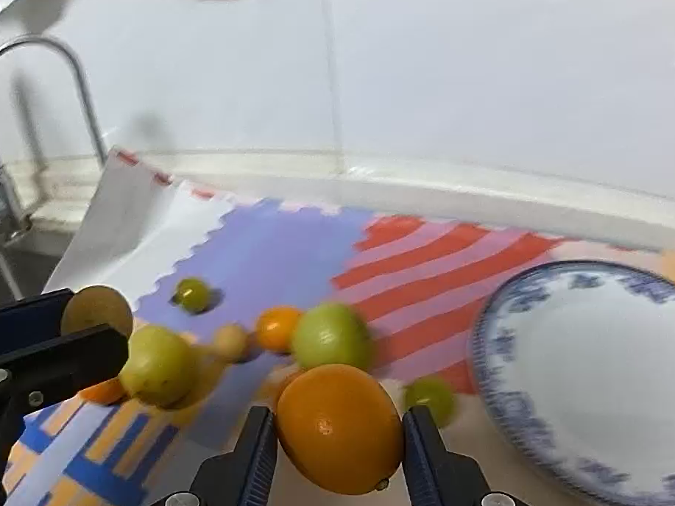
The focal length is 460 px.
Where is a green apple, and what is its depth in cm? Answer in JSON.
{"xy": [330, 335], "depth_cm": 24.8}
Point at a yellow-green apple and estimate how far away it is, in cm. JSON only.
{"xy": [158, 365], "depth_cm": 24.4}
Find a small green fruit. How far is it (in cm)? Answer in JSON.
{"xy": [190, 295], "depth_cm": 32.7}
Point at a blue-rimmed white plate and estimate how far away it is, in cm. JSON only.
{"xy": [618, 379], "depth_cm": 24.7}
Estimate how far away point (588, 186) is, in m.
0.34
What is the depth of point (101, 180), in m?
0.40
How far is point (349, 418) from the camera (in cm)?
10.4
